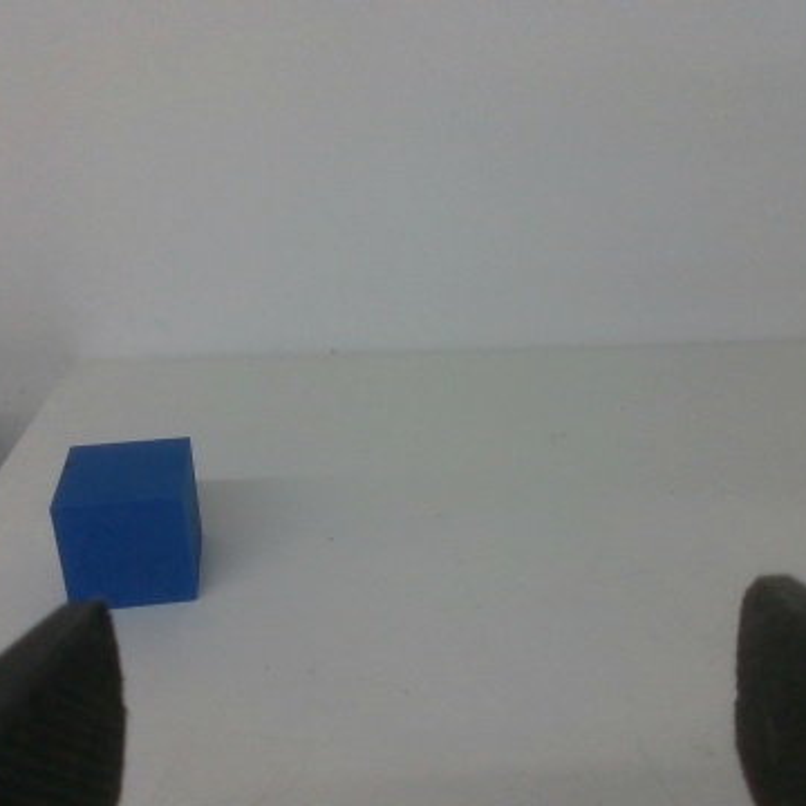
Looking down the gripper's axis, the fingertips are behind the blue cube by 25.5 centimetres.
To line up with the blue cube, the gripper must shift left.
